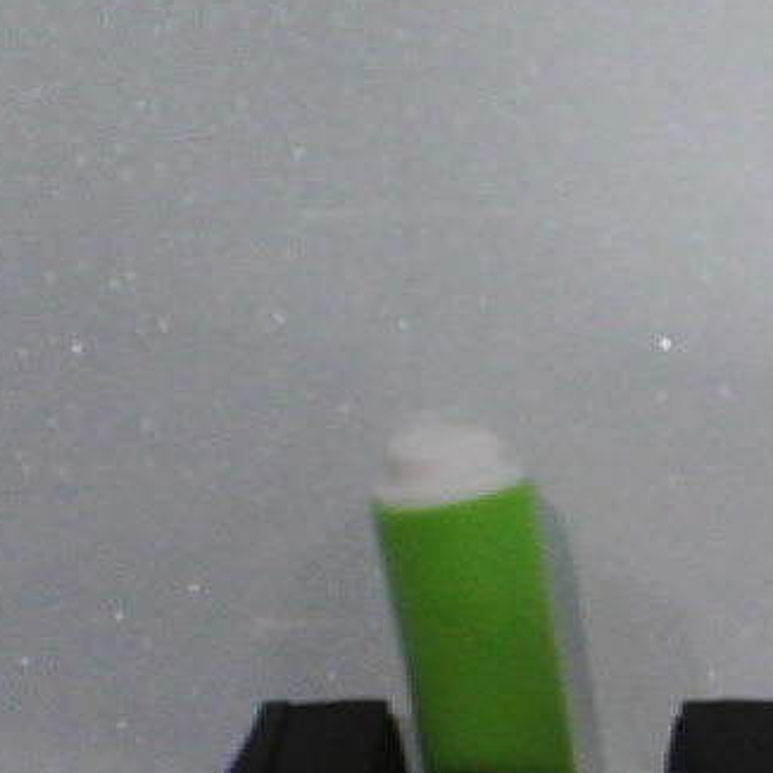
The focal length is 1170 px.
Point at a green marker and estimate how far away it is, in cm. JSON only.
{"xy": [455, 510], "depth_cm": 11.4}
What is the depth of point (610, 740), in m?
0.125
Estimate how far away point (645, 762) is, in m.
0.125
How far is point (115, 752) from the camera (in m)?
0.124
